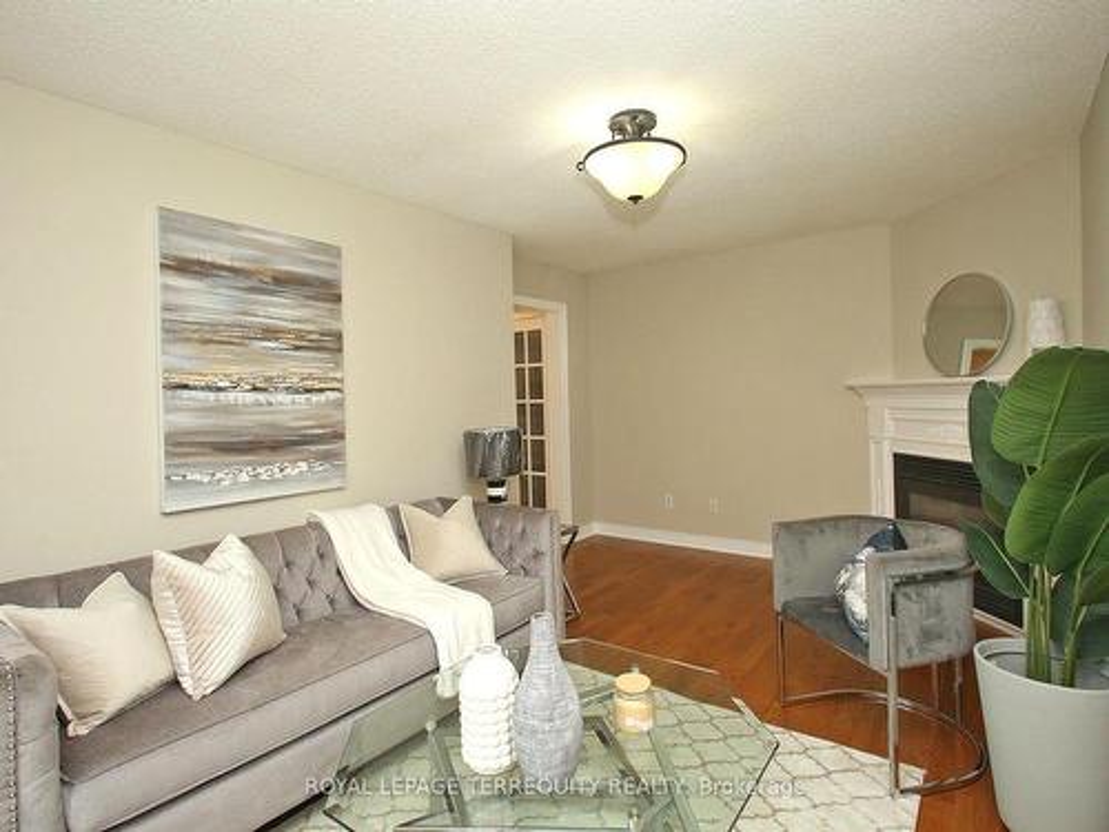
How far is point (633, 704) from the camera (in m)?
1.726
